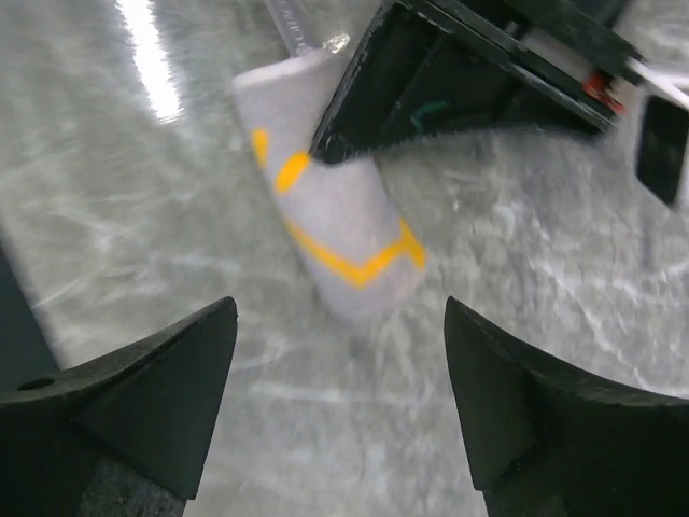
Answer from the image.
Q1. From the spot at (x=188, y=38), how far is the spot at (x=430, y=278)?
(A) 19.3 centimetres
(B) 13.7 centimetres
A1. (A) 19.3 centimetres

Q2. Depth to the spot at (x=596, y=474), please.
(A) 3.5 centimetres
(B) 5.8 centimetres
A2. (B) 5.8 centimetres

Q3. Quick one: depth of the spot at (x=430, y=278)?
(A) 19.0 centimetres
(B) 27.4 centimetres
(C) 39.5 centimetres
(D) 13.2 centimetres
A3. (B) 27.4 centimetres

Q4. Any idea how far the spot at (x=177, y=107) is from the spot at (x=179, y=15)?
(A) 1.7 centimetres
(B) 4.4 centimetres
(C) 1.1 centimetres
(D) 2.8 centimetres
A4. (B) 4.4 centimetres

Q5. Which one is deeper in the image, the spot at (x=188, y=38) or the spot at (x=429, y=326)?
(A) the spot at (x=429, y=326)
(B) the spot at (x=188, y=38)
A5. (A) the spot at (x=429, y=326)

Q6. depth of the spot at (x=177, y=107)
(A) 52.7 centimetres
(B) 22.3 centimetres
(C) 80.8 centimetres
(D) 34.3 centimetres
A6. (B) 22.3 centimetres

